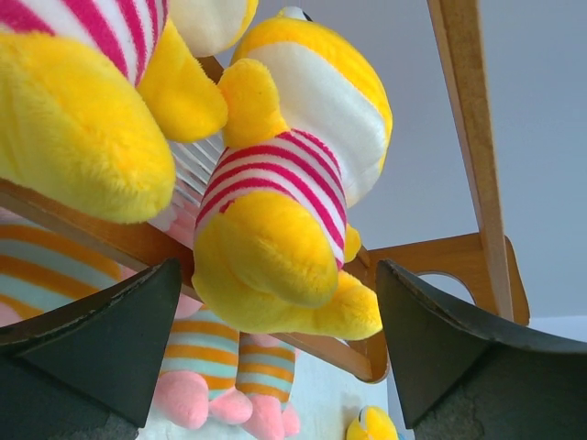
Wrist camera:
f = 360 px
- the yellow toy near (308, 127) depth along approach from fingertips: 0.07 m
- the yellow toy near (308, 127) left/right of gripper: right
